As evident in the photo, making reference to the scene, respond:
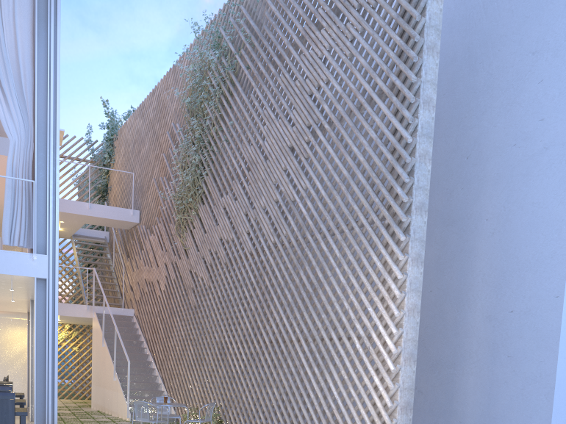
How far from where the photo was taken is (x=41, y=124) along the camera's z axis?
481 centimetres

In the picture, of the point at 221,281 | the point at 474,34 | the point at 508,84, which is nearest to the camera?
the point at 508,84

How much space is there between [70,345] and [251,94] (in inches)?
230

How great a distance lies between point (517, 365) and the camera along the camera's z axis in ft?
13.2

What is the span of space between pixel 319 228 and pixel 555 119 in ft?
5.46

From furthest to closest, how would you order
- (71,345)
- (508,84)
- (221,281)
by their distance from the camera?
1. (71,345)
2. (221,281)
3. (508,84)

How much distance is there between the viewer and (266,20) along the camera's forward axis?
6085 mm

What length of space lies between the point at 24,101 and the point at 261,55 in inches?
82.5

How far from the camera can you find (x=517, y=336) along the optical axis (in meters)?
4.09

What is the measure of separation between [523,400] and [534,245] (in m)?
1.02

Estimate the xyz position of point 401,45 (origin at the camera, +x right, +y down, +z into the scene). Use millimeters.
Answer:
(704, -910, 4176)

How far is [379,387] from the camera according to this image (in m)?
3.68

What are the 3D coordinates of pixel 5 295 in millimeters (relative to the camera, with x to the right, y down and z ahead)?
(-2650, 765, 5895)

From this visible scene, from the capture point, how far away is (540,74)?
14.8ft

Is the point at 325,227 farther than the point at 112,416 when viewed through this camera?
No

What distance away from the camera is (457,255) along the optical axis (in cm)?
487

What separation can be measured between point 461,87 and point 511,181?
107cm

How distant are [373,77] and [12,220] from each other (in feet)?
8.77

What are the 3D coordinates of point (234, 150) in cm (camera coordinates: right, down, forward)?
(-45, -52, 617)

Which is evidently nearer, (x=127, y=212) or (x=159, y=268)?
(x=159, y=268)

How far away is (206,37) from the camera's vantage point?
23.8 ft

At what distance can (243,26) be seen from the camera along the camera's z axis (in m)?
6.32
